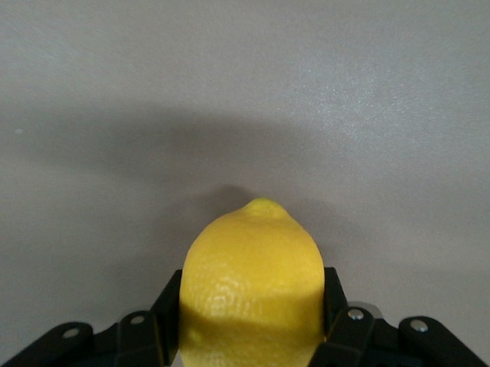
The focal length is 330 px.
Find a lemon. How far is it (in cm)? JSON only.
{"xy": [253, 278], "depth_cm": 11.4}
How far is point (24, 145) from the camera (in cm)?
17.6
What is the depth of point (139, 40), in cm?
17.0
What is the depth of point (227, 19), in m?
0.170
